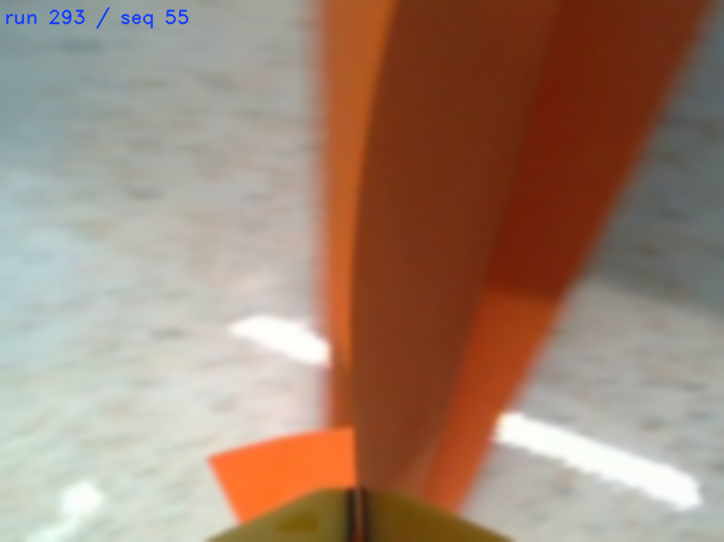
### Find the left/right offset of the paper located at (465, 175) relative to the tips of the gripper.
right: 0.021 m

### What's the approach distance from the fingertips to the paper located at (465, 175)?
0.054 m

